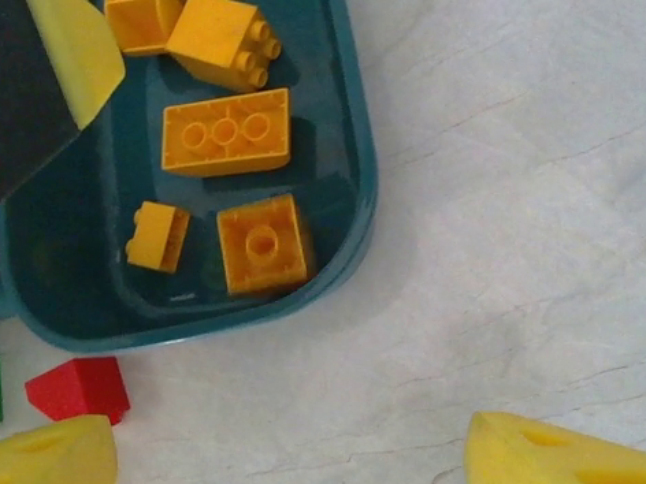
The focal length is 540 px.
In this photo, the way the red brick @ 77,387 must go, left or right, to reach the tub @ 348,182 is right.
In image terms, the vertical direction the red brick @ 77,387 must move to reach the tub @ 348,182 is up.
